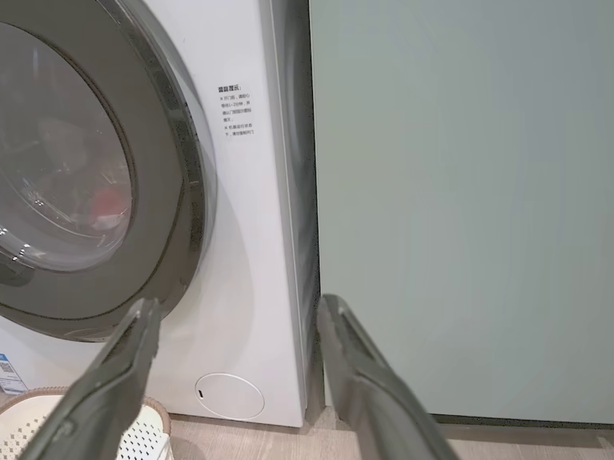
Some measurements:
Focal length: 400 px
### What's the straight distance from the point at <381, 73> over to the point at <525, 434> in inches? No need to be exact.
23 in.

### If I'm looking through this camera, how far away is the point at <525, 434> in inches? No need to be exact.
25 in.

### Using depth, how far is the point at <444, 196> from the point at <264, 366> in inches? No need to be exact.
13 in.

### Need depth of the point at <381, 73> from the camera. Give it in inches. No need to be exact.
14 in.

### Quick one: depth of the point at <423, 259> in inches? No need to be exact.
18 in.

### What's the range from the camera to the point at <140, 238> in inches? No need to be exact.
17 in.

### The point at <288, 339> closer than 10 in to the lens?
No.

